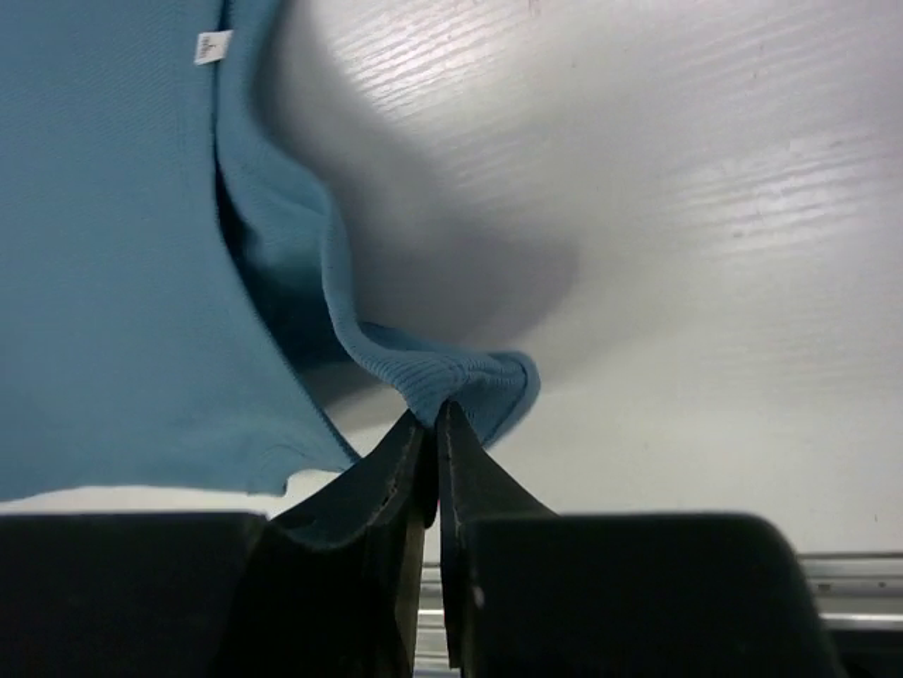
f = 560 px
gripper nearer the tiny white label vs the blue fabric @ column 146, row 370 ... the tiny white label
